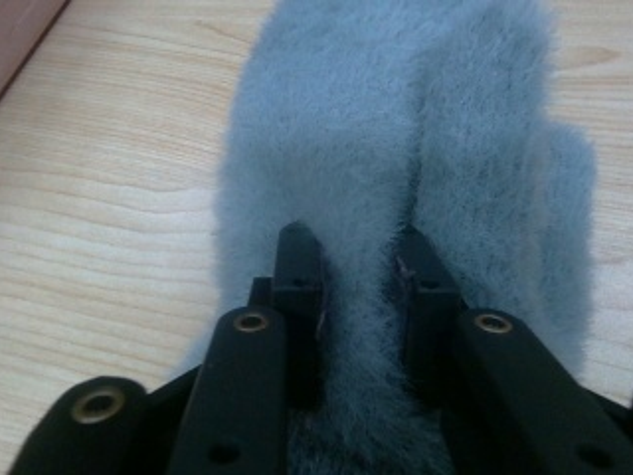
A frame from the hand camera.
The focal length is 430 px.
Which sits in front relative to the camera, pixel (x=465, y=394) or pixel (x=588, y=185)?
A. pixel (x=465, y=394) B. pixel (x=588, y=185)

A

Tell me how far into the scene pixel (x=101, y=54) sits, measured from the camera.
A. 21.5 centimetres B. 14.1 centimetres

A

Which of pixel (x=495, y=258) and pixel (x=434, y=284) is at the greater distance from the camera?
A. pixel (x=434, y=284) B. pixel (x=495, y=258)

B

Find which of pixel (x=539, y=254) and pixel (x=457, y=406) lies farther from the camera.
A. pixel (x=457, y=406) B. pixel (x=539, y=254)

B

